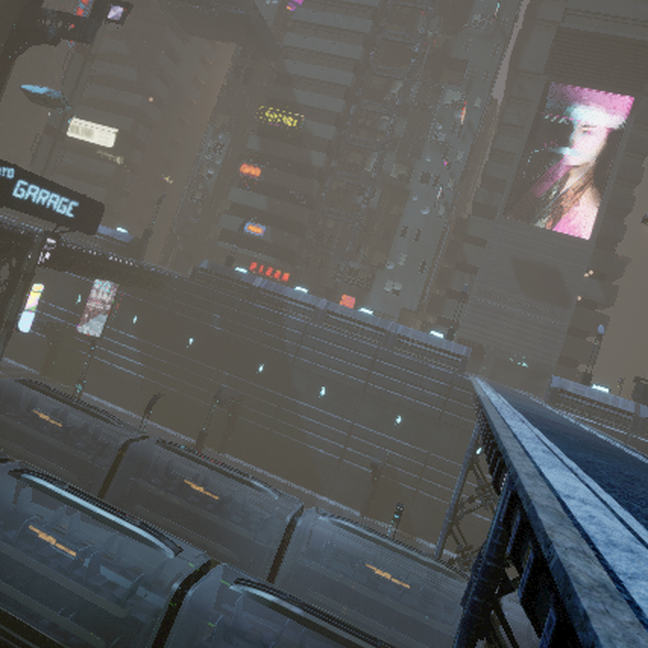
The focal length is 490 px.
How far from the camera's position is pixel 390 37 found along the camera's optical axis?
49.6 meters

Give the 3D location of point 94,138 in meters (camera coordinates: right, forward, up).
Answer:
(-27.38, 59.54, 22.41)

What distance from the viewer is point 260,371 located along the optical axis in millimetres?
39449

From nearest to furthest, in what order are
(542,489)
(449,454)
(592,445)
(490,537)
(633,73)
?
(542,489)
(490,537)
(592,445)
(449,454)
(633,73)

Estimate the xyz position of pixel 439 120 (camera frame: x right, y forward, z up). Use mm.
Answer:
(12220, 49385, 21466)

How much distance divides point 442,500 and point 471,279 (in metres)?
23.1

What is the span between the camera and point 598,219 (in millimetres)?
43062

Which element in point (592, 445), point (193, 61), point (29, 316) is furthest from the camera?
point (193, 61)

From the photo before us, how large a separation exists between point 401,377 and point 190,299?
18.7 metres

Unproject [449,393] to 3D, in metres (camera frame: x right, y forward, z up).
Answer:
(9.27, 35.15, -5.04)

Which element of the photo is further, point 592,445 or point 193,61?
point 193,61

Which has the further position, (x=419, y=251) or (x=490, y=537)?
(x=419, y=251)

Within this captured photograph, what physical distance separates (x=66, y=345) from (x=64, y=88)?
2684 centimetres

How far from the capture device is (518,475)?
15.1 feet

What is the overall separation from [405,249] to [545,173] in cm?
2844

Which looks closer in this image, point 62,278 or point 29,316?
point 29,316

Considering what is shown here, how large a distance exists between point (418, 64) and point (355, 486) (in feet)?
146

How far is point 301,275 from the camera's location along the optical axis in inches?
2063

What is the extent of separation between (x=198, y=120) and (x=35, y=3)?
1422 inches

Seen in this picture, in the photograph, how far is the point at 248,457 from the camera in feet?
129

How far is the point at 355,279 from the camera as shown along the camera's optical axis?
5167cm

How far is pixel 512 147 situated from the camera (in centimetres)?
4855

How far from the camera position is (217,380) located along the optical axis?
40.3m
